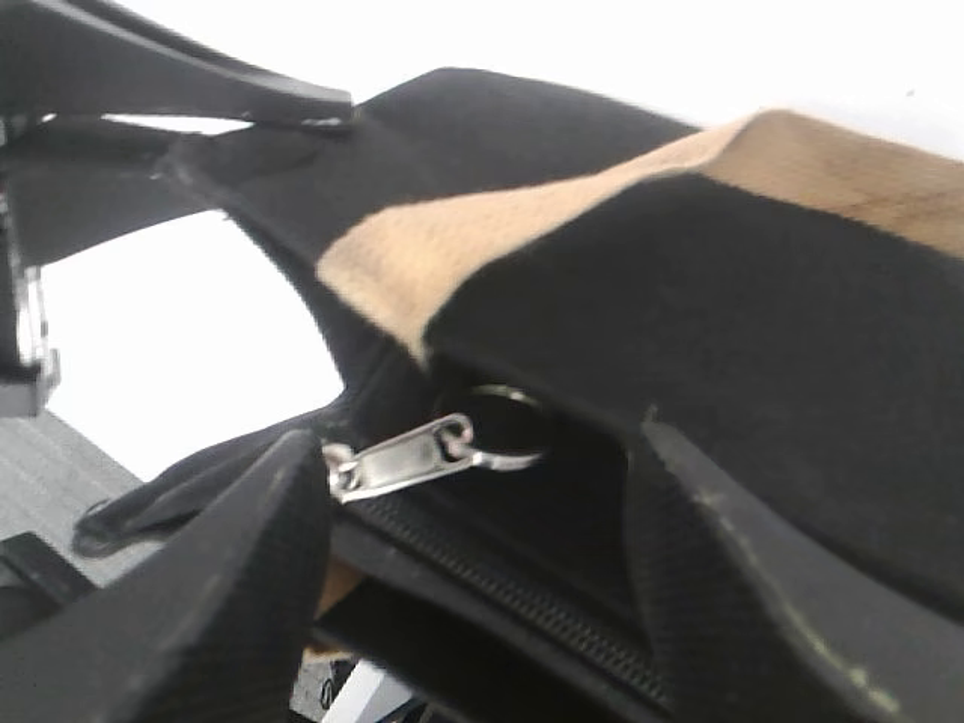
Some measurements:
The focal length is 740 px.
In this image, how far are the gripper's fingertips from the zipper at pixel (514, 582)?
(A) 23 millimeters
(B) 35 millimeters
(A) 23 millimeters
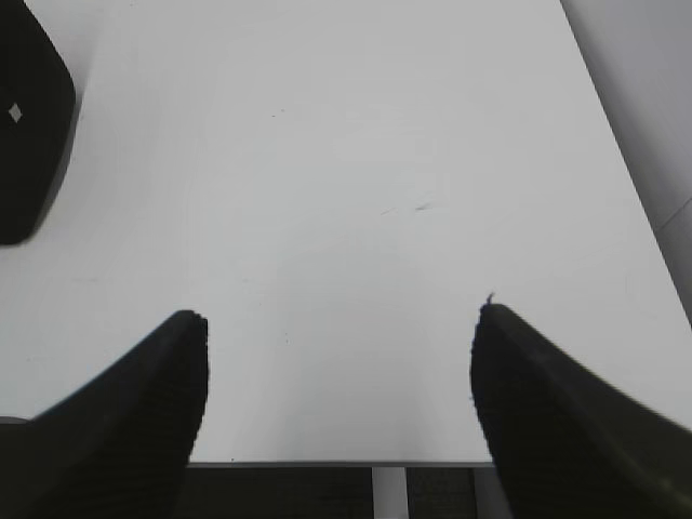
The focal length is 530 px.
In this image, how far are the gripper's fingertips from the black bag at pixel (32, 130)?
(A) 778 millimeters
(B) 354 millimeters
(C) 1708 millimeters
(B) 354 millimeters
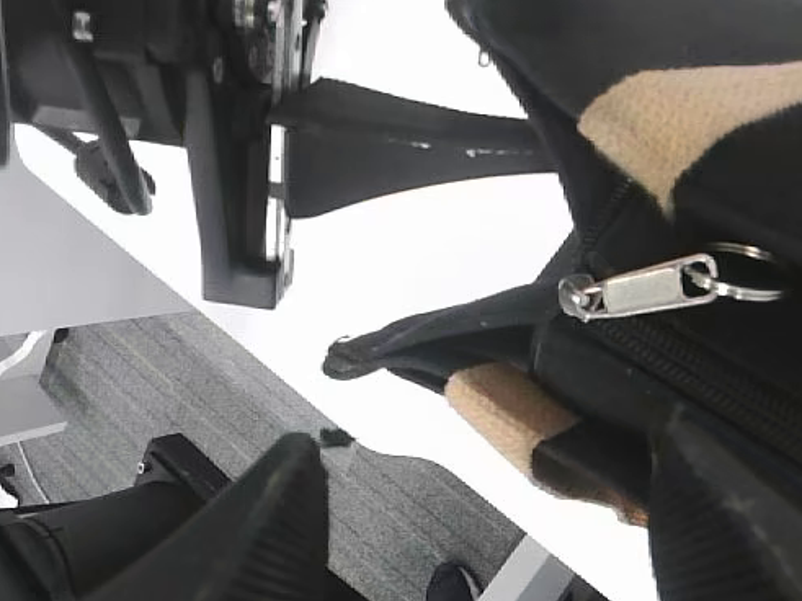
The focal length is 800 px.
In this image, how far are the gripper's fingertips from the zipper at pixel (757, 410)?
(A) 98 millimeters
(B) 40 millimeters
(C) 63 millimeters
(C) 63 millimeters
